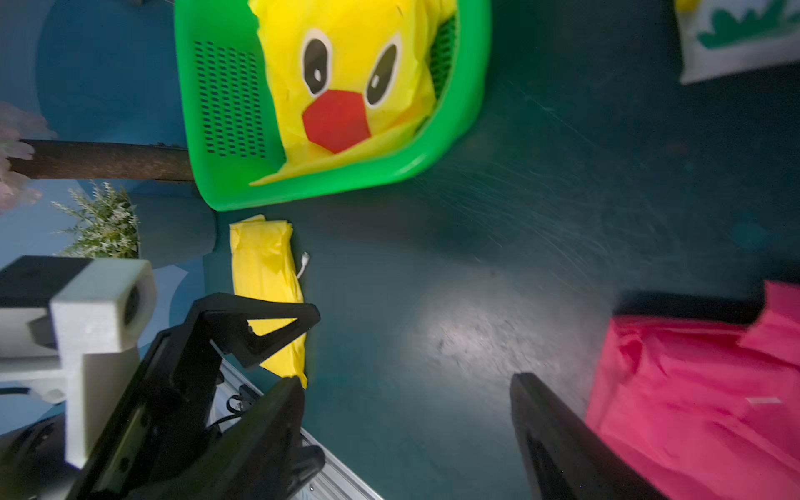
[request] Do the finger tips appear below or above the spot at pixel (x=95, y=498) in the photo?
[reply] Above
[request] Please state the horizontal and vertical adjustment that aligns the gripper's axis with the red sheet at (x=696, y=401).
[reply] Right 16.7 cm and down 5.8 cm
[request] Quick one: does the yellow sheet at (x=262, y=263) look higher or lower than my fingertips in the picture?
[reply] Higher
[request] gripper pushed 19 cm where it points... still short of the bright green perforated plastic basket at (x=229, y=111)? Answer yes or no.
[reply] Yes
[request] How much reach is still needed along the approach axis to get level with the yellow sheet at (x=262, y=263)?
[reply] 31.3 cm
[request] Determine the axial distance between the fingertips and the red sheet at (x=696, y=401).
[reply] 4.3 cm
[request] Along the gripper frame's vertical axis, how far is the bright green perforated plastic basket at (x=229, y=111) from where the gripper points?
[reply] Up 6.7 cm
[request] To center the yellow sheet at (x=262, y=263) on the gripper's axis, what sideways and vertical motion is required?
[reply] Left 21.3 cm and down 13.3 cm
